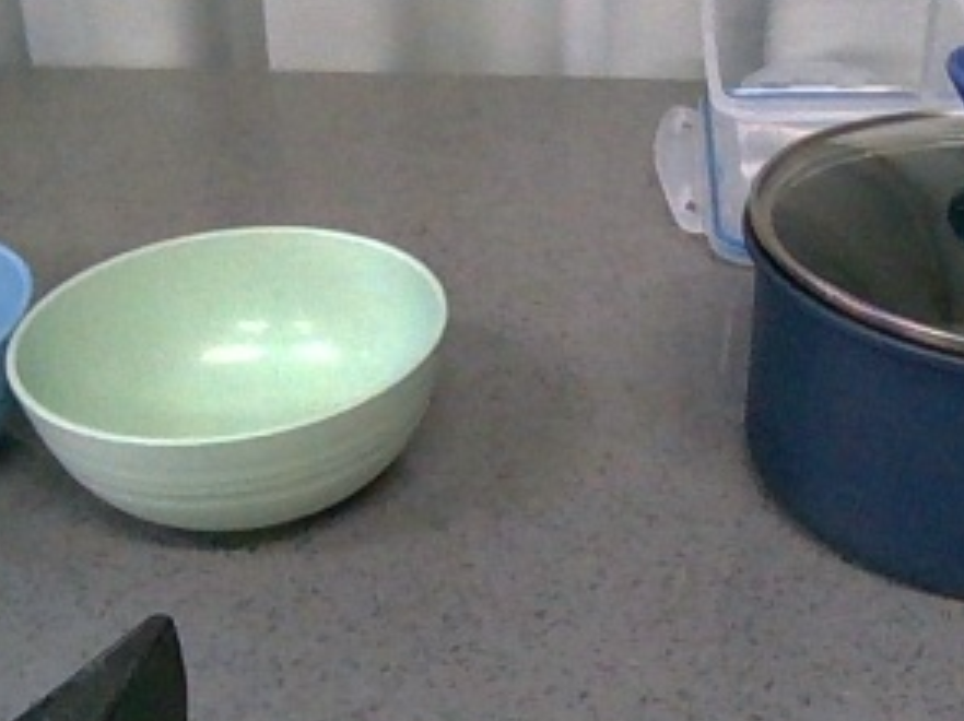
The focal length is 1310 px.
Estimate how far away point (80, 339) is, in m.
0.428
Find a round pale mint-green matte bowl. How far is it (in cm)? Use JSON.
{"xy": [227, 378], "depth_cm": 46.3}
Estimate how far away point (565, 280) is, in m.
0.553
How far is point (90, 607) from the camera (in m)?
0.378
